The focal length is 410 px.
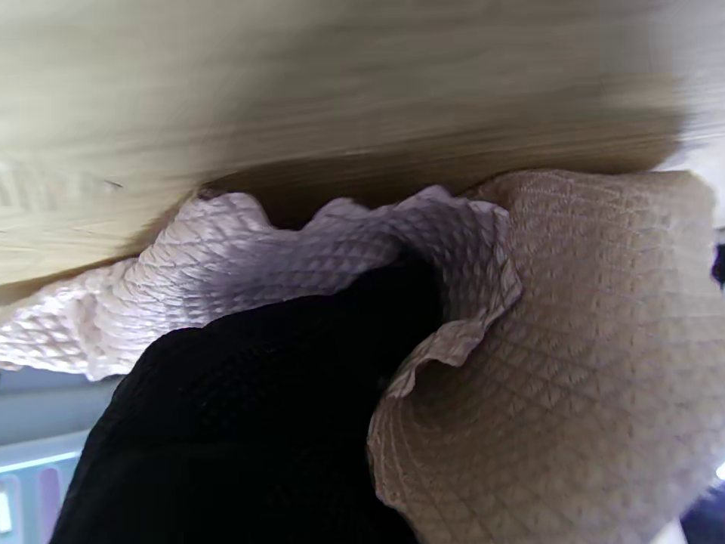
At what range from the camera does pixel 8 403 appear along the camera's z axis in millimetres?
223

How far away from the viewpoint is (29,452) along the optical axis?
20.7cm

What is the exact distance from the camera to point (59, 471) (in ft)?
0.722

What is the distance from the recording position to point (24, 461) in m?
0.206

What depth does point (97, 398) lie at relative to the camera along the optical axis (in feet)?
0.780
